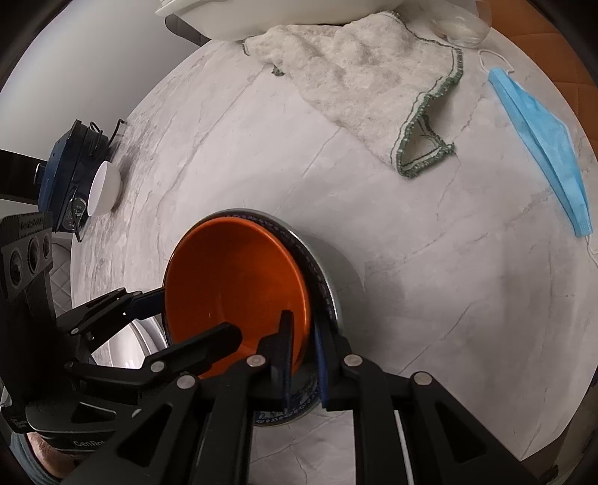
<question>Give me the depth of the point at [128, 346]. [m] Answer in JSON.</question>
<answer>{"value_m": 0.259}</answer>
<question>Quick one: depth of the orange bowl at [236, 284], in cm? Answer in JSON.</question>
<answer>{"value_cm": 16.6}</answer>
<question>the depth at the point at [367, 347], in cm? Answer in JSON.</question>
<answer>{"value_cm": 15.1}</answer>
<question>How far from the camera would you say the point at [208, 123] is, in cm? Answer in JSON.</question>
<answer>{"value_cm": 23.7}</answer>
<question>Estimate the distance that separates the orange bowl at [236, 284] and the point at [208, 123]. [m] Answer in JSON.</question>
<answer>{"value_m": 0.215}</answer>
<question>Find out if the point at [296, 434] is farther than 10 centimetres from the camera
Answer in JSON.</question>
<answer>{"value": true}</answer>
